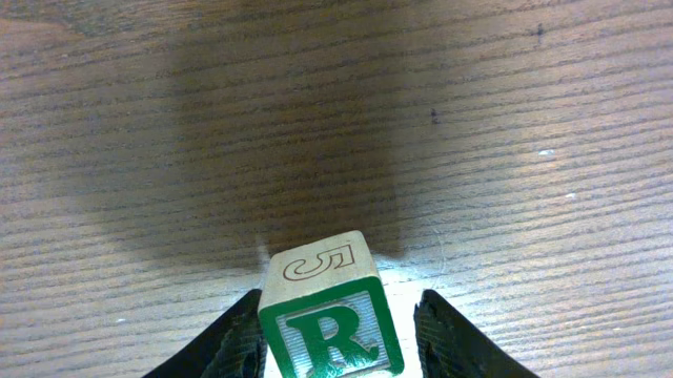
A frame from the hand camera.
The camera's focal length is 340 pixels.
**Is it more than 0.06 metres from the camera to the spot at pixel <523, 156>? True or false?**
true

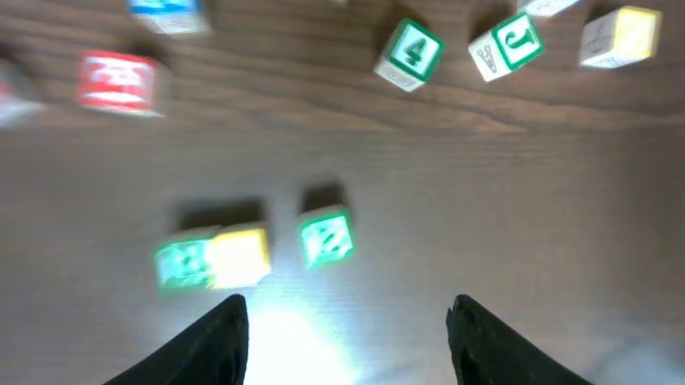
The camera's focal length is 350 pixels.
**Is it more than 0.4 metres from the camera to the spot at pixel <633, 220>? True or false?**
false

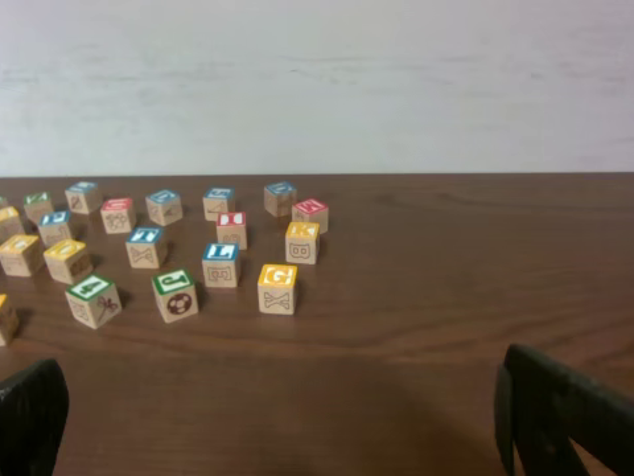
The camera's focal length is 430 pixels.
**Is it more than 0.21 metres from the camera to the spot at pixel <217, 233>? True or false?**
true

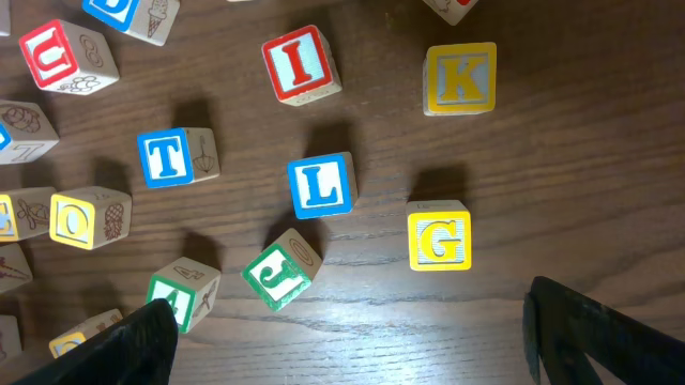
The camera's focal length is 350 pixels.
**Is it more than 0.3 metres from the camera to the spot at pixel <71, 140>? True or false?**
false

